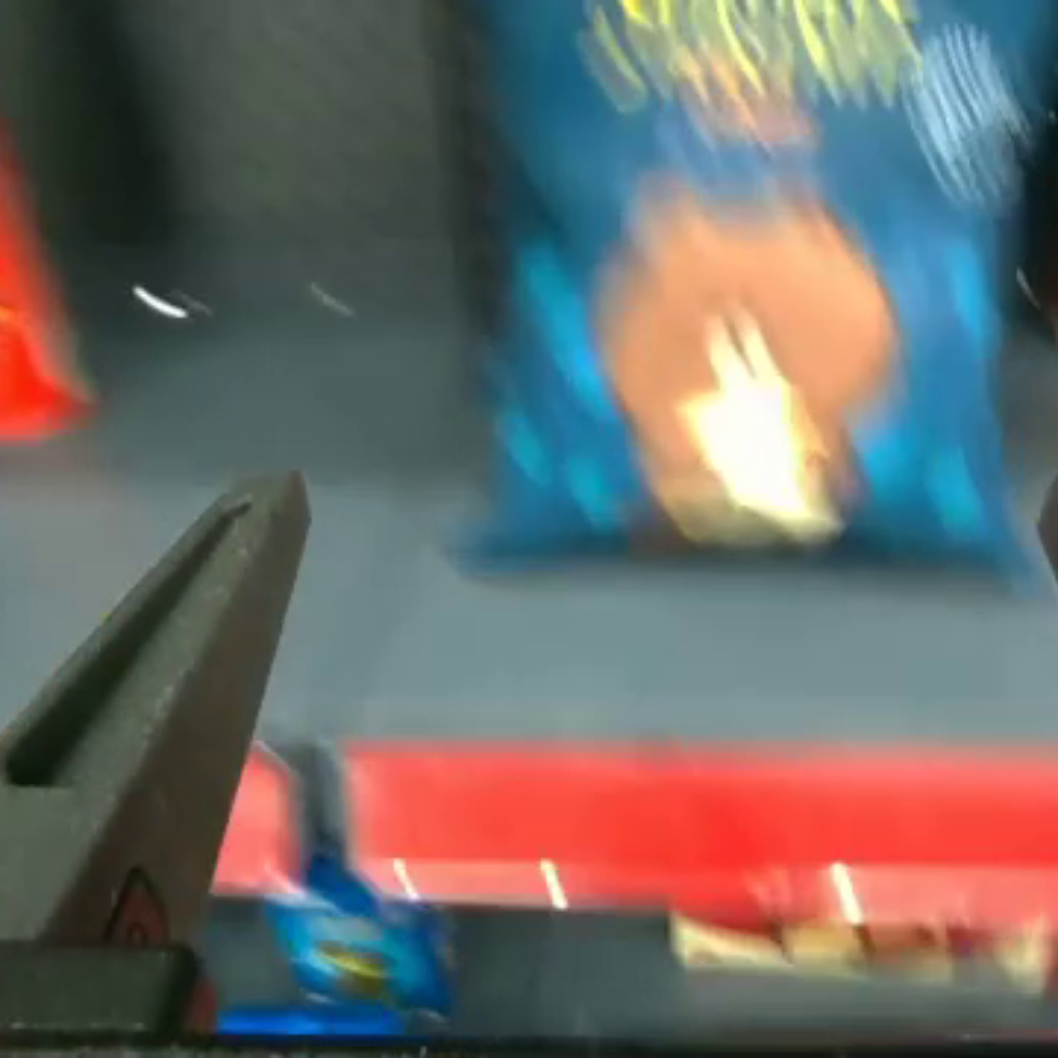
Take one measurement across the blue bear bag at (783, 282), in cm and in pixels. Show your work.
True size: about 15.6 cm
Endpoints: (512, 282), (1006, 282)
Size in pixels = 1006 - 512 = 494 px
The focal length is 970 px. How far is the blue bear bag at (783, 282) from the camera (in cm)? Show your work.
Depth = focal length * true size / size in pixels = 970 * 15.6 / 494 = 30.6 cm
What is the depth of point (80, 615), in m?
0.34
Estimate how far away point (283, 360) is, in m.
0.50
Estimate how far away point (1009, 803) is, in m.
0.27
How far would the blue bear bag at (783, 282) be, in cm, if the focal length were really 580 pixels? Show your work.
Depth = focal length * true size / size in pixels = 580 * 15.6 / 494 = 18.3 cm
